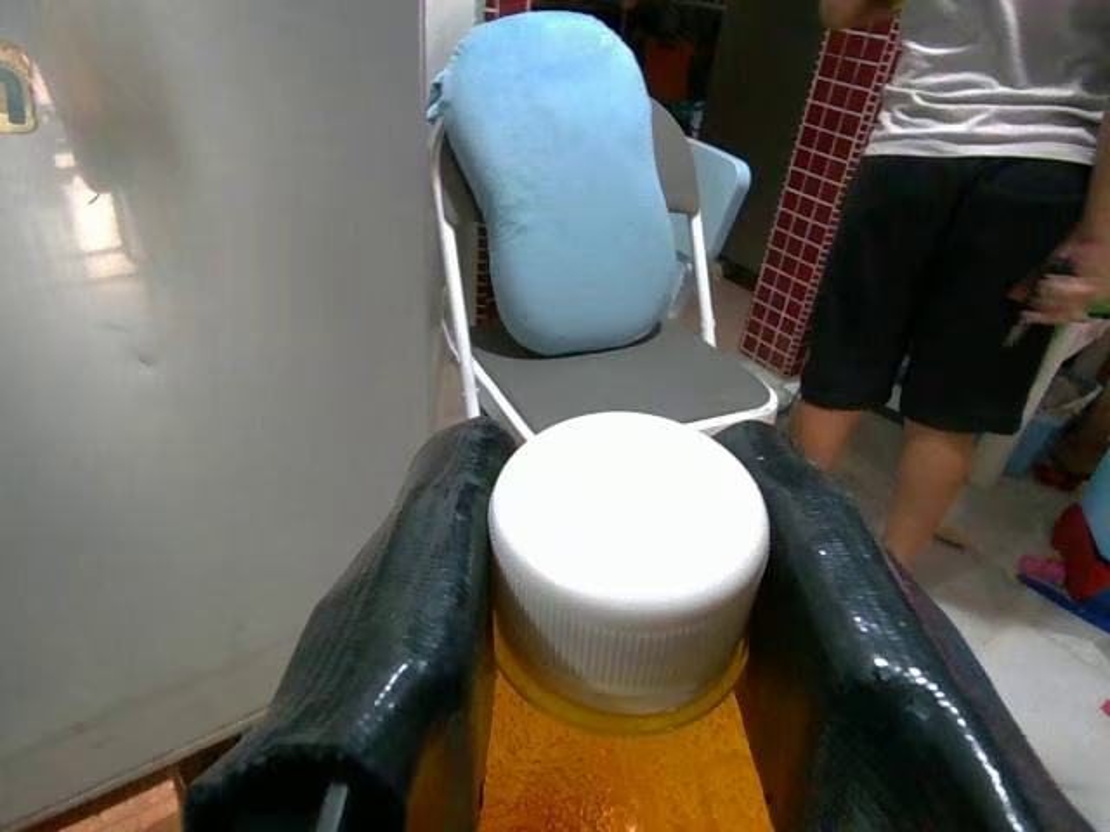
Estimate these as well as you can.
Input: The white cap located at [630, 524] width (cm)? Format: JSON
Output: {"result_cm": 2.6}
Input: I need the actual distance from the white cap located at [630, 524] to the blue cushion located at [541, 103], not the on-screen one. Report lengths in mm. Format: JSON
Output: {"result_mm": 944}
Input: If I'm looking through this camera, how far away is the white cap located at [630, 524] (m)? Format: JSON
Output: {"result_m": 0.068}
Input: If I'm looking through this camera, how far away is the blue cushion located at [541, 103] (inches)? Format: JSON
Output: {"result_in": 36.0}
